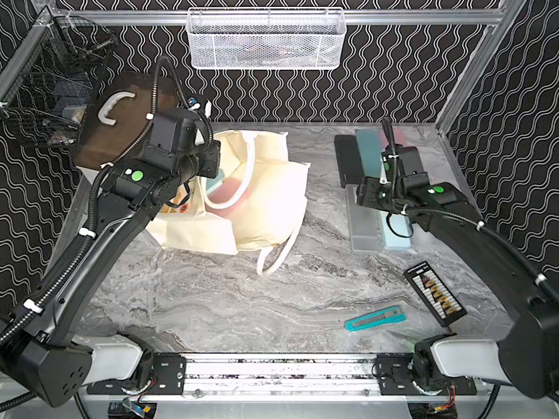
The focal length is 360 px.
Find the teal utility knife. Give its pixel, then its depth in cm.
(382, 316), 83.1 cm
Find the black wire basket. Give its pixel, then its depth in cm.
(49, 99), 94.7 cm
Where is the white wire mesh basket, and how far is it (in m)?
(214, 38), 0.864 m
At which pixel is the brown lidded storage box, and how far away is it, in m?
(123, 105), 1.013 m
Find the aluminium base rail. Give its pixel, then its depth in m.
(222, 372), 0.768 m
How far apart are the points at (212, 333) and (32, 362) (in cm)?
50.0
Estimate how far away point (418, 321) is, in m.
0.83
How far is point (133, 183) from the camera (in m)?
0.48
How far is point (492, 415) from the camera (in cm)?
69.7
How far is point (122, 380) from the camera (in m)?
0.62
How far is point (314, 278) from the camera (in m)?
0.90
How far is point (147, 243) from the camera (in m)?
0.95
